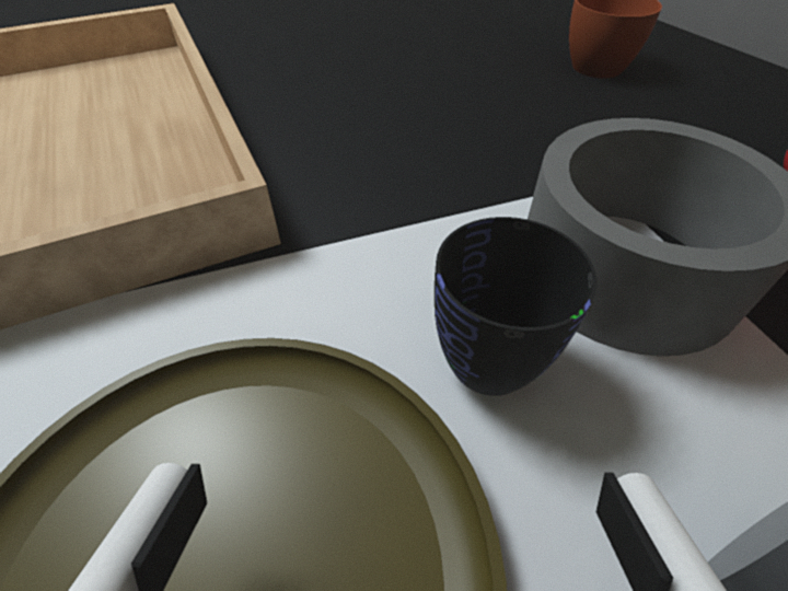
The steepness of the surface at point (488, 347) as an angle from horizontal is 88 deg.
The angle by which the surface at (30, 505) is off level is 20 deg.
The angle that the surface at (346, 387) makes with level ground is 21 deg.
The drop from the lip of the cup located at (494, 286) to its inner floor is 1.8 inches.
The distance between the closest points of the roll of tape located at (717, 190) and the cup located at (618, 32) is 5.7 inches.
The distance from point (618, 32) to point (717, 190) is 6.8 inches.
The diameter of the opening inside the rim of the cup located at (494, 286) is 1.8 inches.
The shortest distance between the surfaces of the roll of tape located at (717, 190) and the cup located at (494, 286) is 0.5 inches.
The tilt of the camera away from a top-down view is 41 deg.
